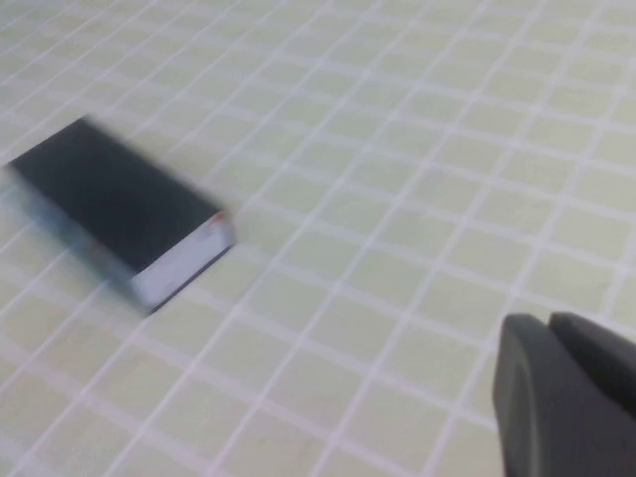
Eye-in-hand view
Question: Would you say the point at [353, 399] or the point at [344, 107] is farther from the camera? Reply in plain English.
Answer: I think the point at [344, 107].

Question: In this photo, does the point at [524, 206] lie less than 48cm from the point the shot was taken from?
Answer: yes

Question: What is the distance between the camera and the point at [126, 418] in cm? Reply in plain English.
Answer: Its depth is about 32.3cm.

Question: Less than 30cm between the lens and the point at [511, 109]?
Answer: no

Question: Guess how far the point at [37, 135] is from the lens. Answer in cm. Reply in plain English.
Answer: 50.0cm.

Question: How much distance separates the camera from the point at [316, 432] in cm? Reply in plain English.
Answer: Depth: 30.5cm.

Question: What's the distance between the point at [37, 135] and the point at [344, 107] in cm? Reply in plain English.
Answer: Approximately 25.3cm.

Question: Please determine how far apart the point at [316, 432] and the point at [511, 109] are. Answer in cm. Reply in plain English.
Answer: About 27.8cm apart.

